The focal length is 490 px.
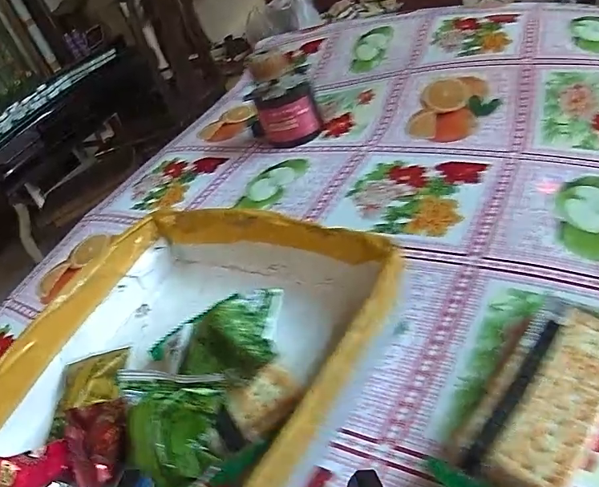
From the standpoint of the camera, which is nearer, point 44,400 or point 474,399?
point 474,399

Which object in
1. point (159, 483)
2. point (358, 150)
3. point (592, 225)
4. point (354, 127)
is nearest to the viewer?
point (159, 483)

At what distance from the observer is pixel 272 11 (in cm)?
228.4

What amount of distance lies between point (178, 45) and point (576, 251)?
1586 millimetres

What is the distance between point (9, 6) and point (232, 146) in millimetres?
3269

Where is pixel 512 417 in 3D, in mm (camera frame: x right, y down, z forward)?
(80, 59, 161)

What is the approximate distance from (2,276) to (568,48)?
2.695 meters

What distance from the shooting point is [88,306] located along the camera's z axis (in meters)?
0.294

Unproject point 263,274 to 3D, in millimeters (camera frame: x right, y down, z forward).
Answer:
(-22, 19, 301)

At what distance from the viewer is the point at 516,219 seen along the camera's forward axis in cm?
27.5

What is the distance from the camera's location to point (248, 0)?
2609mm

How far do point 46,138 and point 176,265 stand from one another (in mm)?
1503

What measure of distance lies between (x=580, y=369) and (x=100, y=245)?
0.380 meters

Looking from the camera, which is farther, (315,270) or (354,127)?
(354,127)

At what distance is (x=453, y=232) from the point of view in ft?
0.933

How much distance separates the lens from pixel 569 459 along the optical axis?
0.142 m

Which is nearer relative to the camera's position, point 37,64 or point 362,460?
point 362,460

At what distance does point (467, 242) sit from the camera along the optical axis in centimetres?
27.3

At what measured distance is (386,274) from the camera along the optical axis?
0.217m

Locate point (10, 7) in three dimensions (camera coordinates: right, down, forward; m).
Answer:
(-1.850, -1.735, 2.688)

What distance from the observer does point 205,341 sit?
7.94 inches

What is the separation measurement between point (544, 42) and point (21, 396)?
50.3 centimetres

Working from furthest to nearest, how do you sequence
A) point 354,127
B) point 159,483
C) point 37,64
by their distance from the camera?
point 37,64 > point 354,127 > point 159,483
